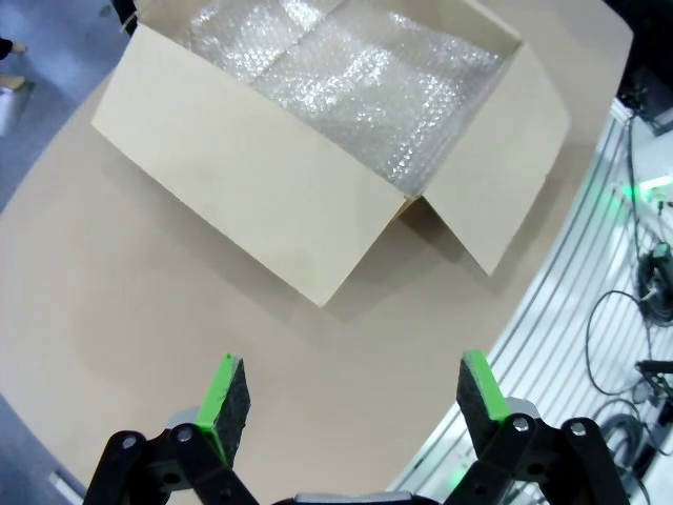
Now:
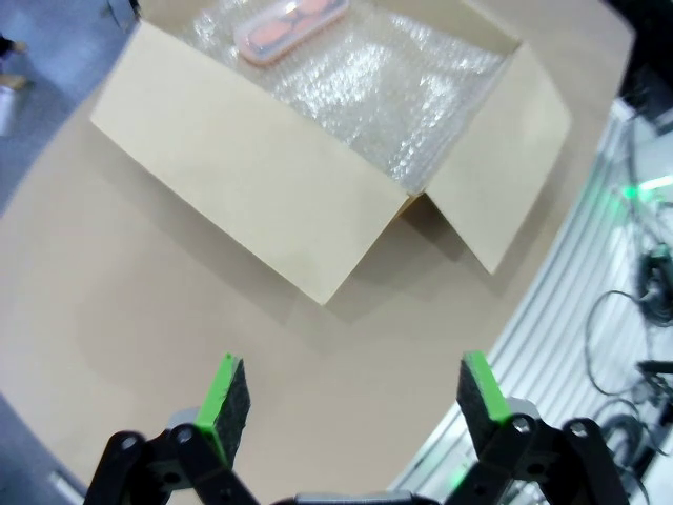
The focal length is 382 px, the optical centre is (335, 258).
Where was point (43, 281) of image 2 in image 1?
[43, 283]
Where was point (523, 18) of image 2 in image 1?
[522, 17]
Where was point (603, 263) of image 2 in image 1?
[603, 263]
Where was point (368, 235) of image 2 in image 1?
[366, 236]
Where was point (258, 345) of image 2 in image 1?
[257, 346]
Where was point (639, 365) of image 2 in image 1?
[639, 365]
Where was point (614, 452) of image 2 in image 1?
[614, 452]
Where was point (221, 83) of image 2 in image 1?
[219, 85]
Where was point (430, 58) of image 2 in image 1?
[429, 57]
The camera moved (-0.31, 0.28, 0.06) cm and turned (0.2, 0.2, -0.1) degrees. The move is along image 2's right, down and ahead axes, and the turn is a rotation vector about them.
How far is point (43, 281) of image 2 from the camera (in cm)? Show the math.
Match in image 1: (43, 283)
Lens distortion: too large to triangulate
Depth ≈ 36.6 cm
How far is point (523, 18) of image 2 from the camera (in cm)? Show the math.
Match in image 1: (522, 17)
Lens distortion: too large to triangulate
Depth ≈ 48.1 cm
